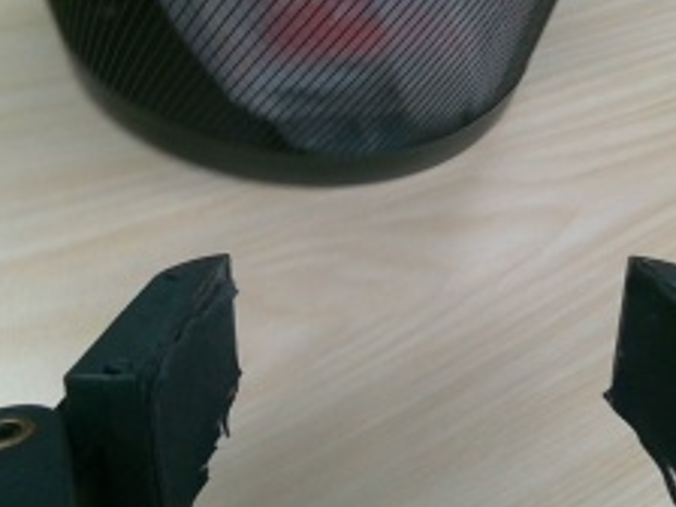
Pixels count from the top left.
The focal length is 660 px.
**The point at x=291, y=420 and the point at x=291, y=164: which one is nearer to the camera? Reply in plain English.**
Between the point at x=291, y=420 and the point at x=291, y=164, the one more in the foreground is the point at x=291, y=420.

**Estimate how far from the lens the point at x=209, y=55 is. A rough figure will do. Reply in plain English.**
From the look of it, the point at x=209, y=55 is 8in from the camera.

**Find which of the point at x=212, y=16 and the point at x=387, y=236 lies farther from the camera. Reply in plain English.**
Between the point at x=212, y=16 and the point at x=387, y=236, the more distant from the lens is the point at x=387, y=236.

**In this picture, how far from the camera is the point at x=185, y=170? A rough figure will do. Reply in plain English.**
From where the picture was taken, the point at x=185, y=170 is about 9in away.

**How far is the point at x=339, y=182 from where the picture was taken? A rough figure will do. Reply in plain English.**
The point at x=339, y=182 sits 9in from the camera.

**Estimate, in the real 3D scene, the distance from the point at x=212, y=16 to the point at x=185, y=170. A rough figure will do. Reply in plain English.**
distance from the point at x=212, y=16 to the point at x=185, y=170 is roughly 2in

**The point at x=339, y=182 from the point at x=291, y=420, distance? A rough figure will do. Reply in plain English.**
The straight-line distance between the point at x=339, y=182 and the point at x=291, y=420 is 4in.

